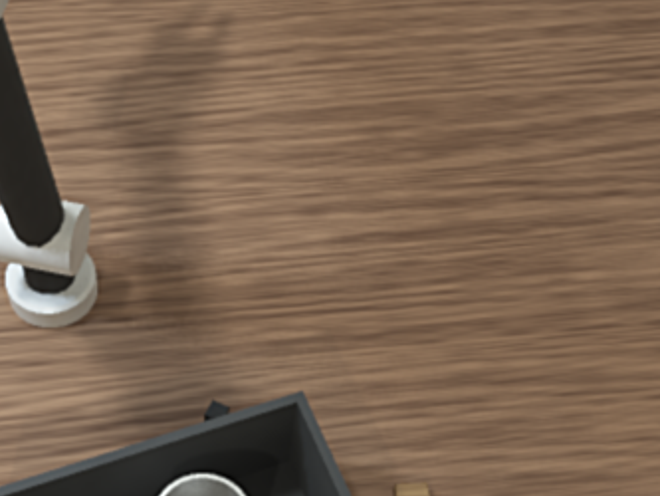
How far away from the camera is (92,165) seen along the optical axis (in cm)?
132.8

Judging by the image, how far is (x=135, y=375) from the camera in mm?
1170

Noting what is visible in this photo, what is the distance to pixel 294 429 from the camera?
107.1 centimetres

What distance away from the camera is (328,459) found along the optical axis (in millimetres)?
1003

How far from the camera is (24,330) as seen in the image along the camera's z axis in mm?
1190

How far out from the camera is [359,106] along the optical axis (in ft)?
4.648

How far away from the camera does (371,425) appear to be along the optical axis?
116.2 cm

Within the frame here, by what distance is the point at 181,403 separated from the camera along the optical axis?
1156mm

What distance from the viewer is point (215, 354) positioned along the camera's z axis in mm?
1194
